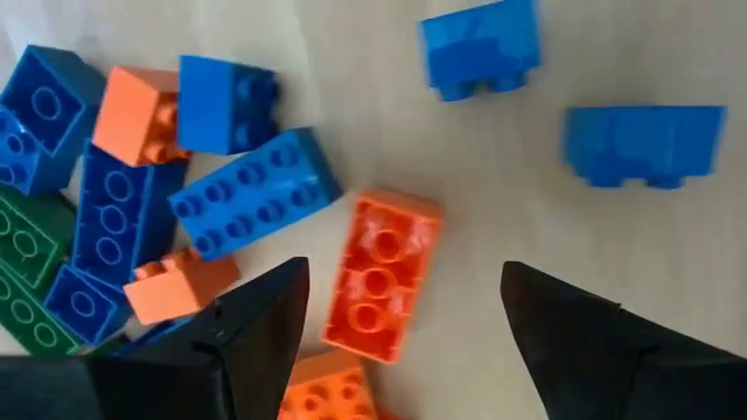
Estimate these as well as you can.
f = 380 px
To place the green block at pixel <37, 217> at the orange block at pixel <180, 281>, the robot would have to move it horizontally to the right in the image.
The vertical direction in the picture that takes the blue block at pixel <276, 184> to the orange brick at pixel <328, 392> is down.
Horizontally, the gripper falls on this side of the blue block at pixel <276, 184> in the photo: right
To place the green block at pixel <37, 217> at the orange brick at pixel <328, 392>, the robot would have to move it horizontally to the right in the image.
